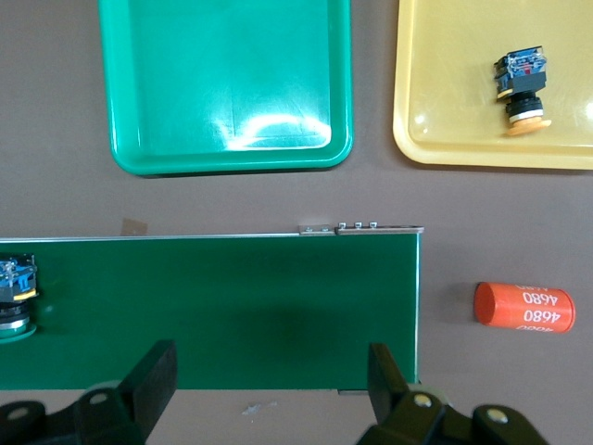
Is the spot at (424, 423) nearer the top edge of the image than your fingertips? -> no
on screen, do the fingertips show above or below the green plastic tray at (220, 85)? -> below
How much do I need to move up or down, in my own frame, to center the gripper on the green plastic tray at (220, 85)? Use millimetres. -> 182 up
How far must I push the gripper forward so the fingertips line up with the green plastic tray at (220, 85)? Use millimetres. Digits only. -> 245
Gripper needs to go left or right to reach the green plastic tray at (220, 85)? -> left
